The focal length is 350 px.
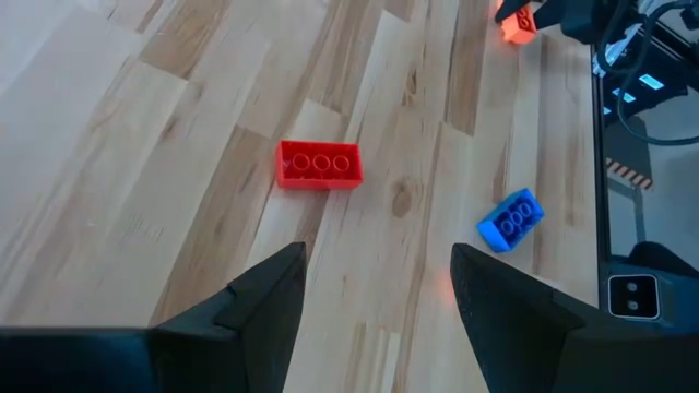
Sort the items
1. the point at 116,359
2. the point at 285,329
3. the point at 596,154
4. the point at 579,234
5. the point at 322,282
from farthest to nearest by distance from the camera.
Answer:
the point at 596,154 > the point at 579,234 > the point at 322,282 > the point at 285,329 > the point at 116,359

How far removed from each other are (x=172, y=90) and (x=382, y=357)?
0.261m

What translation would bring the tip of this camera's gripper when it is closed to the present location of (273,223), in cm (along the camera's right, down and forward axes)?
(-6.9, -0.1, 15.9)

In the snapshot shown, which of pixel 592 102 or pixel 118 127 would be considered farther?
pixel 592 102

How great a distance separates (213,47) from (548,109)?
0.385 meters

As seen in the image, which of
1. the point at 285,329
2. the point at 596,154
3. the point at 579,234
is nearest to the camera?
the point at 285,329

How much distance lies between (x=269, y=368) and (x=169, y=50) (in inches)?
11.00

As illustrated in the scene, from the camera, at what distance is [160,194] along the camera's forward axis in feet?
0.798

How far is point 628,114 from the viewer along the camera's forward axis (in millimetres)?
671

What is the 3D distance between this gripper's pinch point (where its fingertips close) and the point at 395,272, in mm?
193

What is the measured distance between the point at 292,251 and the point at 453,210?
26.3 cm

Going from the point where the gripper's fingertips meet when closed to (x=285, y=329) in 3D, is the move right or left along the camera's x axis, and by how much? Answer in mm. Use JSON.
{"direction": "left", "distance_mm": 26}

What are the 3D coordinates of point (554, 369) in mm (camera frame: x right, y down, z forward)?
(36, 30, 62)

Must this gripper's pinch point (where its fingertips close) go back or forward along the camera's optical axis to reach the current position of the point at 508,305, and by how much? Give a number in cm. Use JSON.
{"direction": "back", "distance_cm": 3.4}

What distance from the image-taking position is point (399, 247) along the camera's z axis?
30.3cm

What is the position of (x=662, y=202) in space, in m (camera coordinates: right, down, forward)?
(1.829, 0.017, 2.061)

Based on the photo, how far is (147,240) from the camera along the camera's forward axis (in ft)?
0.767

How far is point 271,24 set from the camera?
0.314m

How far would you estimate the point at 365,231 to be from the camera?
0.295 meters

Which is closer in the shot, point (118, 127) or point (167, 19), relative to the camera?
point (118, 127)

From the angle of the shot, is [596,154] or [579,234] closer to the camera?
[579,234]

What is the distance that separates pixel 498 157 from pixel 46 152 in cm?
38.4

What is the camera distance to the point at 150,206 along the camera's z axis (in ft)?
0.786

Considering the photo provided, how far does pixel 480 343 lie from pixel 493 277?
0.063 feet

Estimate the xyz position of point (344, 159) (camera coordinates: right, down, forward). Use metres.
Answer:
(-0.006, -0.031, 0.278)

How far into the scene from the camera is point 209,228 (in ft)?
0.821

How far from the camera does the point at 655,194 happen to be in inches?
80.99
